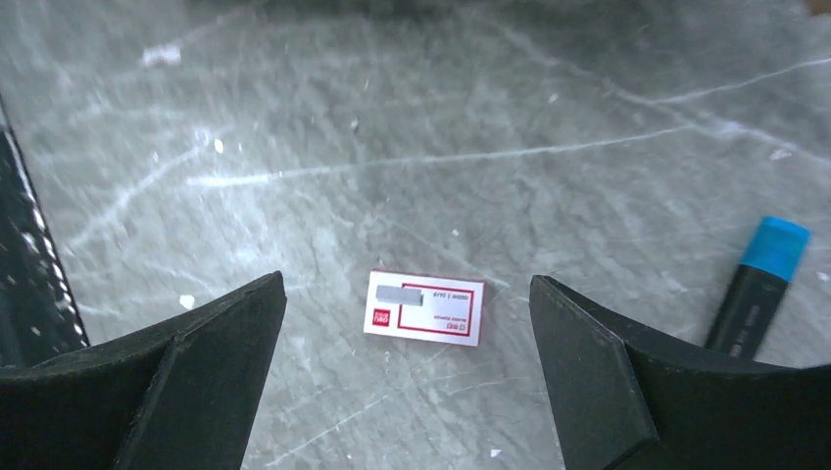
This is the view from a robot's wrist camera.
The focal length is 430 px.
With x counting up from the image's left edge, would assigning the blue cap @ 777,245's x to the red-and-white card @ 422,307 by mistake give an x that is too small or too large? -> too large
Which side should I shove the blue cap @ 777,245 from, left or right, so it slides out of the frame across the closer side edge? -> left
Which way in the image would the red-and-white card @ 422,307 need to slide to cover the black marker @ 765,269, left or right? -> right
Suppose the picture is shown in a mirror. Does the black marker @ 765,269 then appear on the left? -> yes
